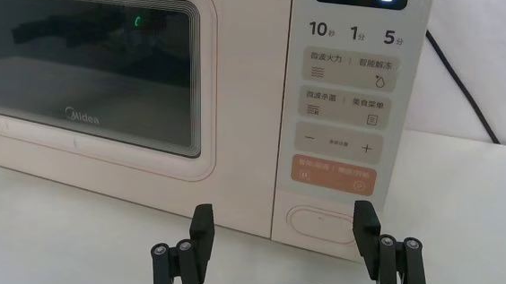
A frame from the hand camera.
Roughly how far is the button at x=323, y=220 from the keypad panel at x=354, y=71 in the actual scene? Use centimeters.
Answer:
12.1 cm.
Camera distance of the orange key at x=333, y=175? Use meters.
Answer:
0.250 m.
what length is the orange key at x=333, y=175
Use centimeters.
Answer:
5.8 cm.
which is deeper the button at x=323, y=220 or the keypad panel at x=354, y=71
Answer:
The button.
